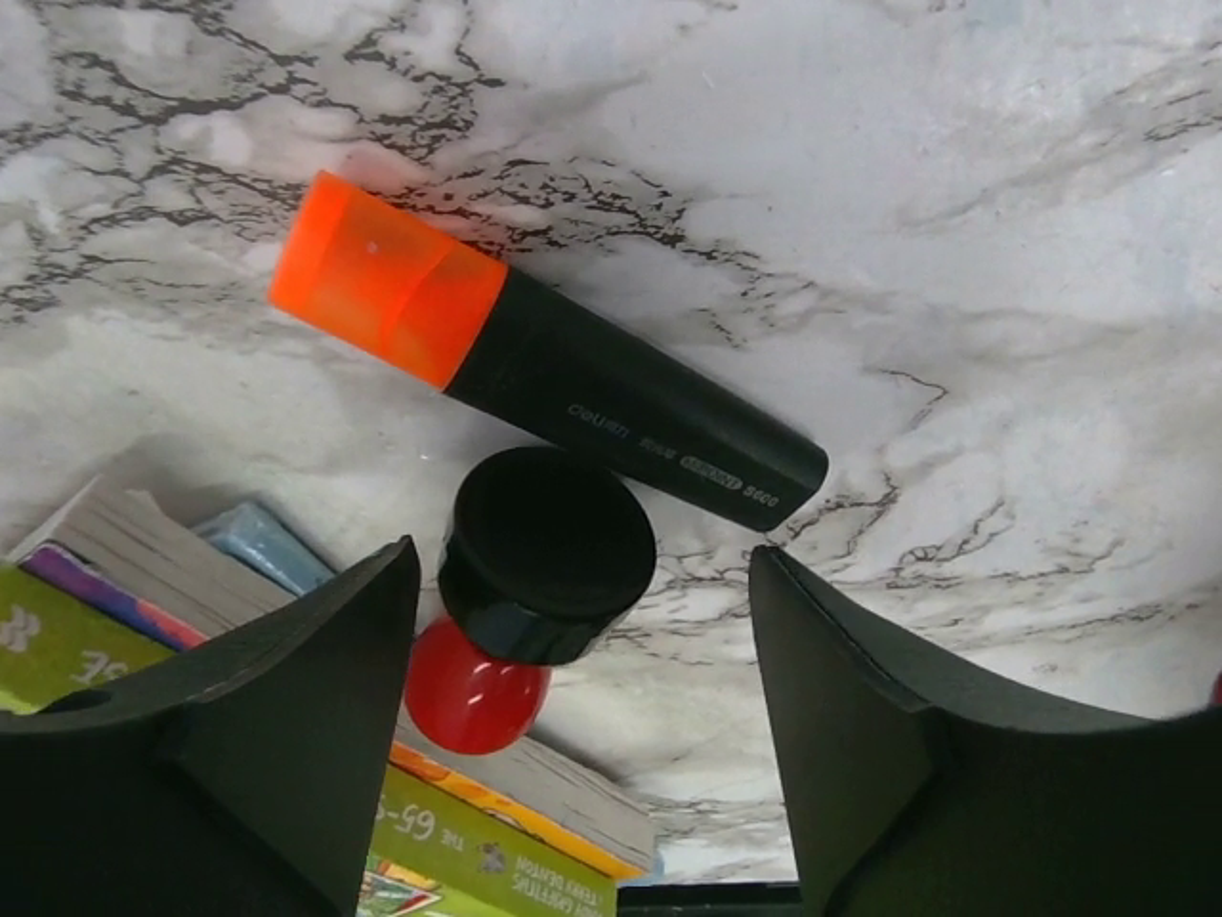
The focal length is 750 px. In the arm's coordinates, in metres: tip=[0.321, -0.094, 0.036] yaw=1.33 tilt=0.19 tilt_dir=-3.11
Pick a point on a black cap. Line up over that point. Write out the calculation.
Black cap: at (548, 562)
Going straight down, the gripper lands at: (583, 562)
Error right in the image ≈ -0.006 m
Error up in the image ≈ 0.010 m
Image right, in the arm's axes = (cos(yaw), sin(yaw)) = (cos(1.33), sin(1.33)) = (0.238, 0.971)
Image up, in the arm's axes = (-sin(yaw), cos(yaw)) = (-0.971, 0.238)
Move = error right × image right + error up × image up = -0.006 × (0.238, 0.971) + 0.010 × (-0.971, 0.238) = (-0.011, -0.003) m
Target = tip + move = (0.321, -0.094) + (-0.011, -0.003) = (0.310, -0.097) m
Length of the move = √((-0.011)² + (-0.003)²) = 0.011 m
Lined up to begin with (within 0.02 m)? 0.011 < 0.02, so yes
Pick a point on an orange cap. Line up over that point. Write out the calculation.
Orange cap: at (367, 272)
Going straight down, the gripper lands at: (583, 562)
Error right in the image ≈ -0.033 m
Error up in the image ≈ 0.059 m
Image right, in the arm's axes = (cos(yaw), sin(yaw)) = (cos(1.33), sin(1.33)) = (0.238, 0.971)
Image up, in the arm's axes = (-sin(yaw), cos(yaw)) = (-0.971, 0.238)
Move = error right × image right + error up × image up = -0.033 × (0.238, 0.971) + 0.059 × (-0.971, 0.238) = (-0.065, -0.018) m
Target = tip + move = (0.321, -0.094) + (-0.065, -0.018) = (0.256, -0.112) m
Length of the move = √((-0.065)² + (-0.018)²) = 0.067 m
Lined up to begin with (within 0.02 m)? 0.067 ≥ 0.02, so no
